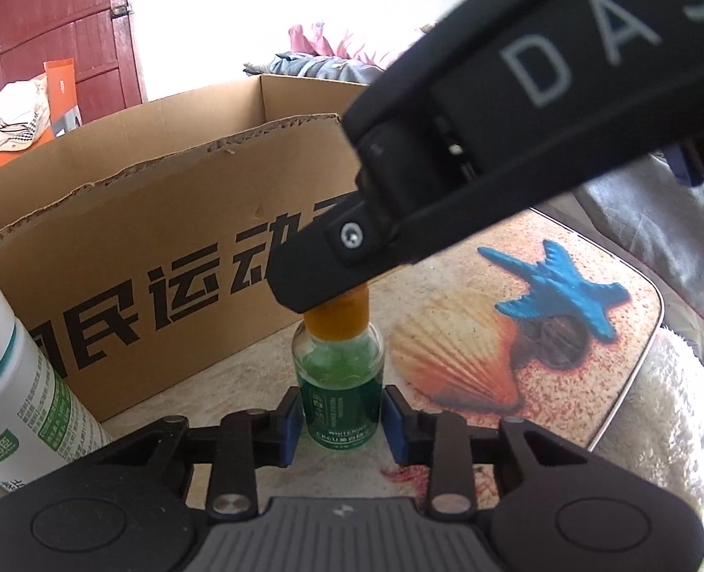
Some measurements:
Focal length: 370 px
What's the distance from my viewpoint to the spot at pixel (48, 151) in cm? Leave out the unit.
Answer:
21.7
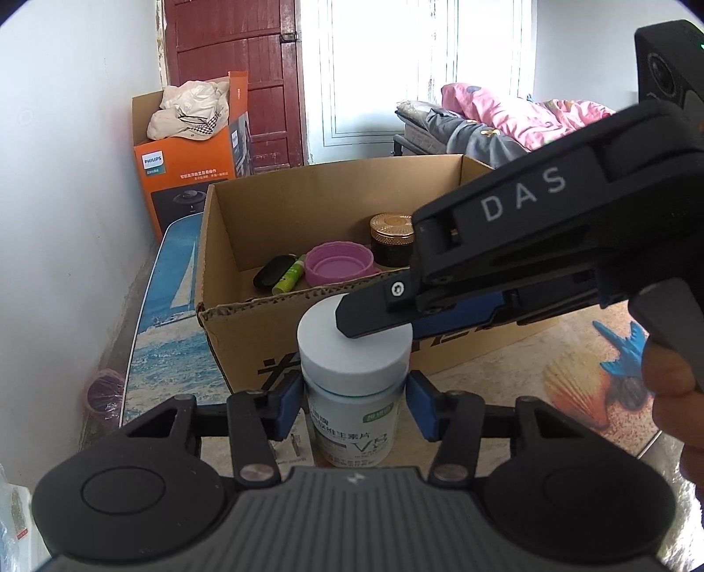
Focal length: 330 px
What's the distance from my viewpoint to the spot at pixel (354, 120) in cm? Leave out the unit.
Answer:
183.2
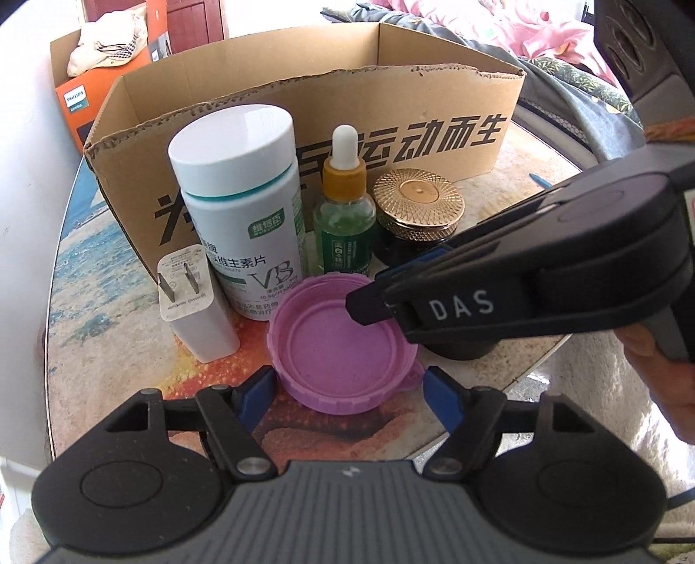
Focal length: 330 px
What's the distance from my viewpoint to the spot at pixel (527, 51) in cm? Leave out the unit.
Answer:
49.2
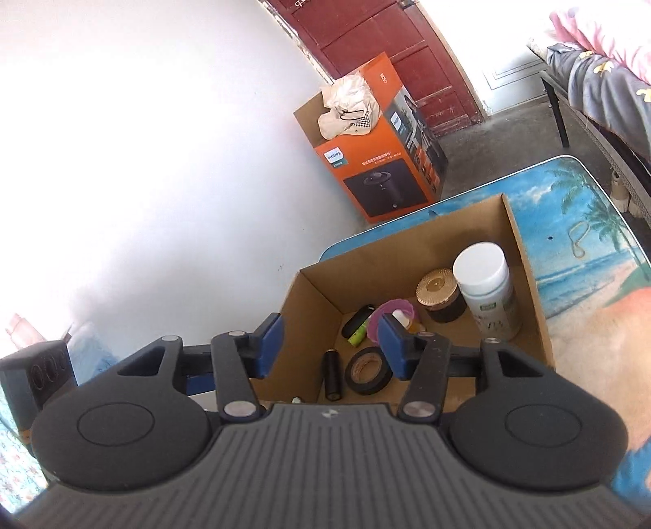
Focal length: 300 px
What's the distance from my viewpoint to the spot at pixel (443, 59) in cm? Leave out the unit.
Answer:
150.4
